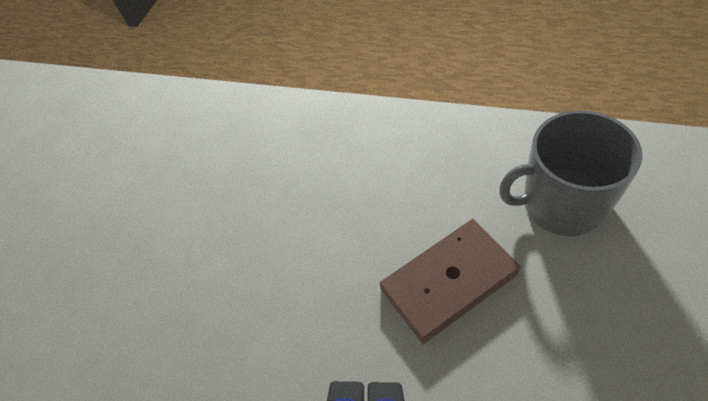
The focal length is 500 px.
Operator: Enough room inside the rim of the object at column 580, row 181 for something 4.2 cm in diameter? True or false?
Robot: true
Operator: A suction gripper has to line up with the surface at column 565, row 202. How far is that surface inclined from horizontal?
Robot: 88 deg
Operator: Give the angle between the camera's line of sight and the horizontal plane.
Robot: 56 deg
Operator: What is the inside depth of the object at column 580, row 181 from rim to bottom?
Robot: 7.9 cm
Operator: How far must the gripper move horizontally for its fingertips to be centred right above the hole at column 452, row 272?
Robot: 17.2 cm
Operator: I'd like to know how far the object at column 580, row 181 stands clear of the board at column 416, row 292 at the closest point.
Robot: 3.2 cm
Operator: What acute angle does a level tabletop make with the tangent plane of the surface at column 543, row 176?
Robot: 90 deg
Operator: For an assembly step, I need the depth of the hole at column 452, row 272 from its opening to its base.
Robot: 1.7 cm
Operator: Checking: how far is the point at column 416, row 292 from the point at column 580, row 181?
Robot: 20.9 cm
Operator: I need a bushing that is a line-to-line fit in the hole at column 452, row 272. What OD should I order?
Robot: 1.3 cm
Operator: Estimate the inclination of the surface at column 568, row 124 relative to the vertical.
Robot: 1 deg
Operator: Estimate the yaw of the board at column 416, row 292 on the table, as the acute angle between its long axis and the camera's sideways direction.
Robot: 34 deg
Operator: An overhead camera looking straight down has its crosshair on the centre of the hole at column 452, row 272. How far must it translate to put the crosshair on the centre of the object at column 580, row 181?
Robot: 14.4 cm
